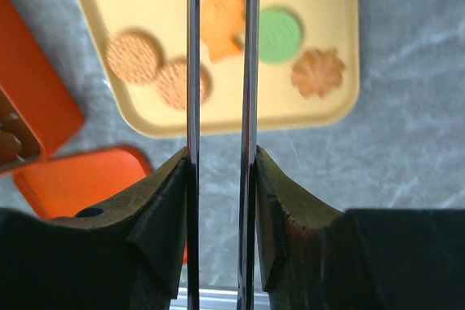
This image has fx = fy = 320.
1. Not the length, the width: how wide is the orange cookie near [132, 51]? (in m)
About 0.050 m.
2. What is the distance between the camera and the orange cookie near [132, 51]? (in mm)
Around 281 mm.
